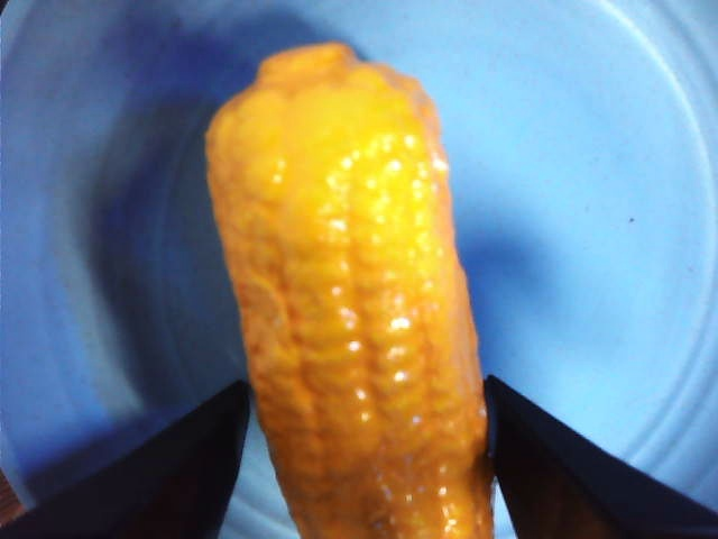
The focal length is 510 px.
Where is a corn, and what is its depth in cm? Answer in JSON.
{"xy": [328, 173], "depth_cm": 8.4}
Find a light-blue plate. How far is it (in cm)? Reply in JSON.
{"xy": [579, 106], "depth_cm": 12.7}
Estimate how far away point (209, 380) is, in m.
0.13
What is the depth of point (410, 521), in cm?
9.7
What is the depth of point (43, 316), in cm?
10.9
